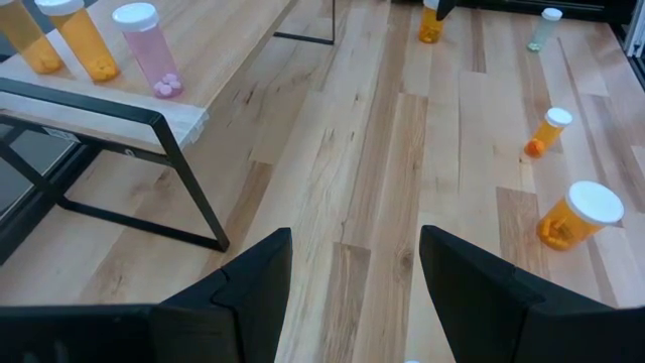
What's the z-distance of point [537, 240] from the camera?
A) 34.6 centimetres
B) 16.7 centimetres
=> A)
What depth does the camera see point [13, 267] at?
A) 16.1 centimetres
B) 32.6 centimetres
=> B)
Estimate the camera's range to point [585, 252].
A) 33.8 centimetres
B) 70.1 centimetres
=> A)
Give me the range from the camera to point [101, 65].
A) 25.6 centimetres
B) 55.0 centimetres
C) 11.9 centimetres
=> A)
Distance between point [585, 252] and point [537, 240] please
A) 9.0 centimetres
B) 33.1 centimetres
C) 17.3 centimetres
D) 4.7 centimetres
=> D)
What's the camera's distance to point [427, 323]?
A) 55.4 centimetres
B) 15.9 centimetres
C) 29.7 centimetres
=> C)
